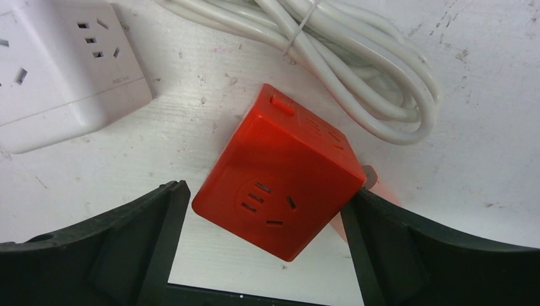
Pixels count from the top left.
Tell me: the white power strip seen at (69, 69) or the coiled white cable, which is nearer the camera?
the white power strip
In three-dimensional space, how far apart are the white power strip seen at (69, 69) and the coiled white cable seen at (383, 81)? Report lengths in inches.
5.6 inches
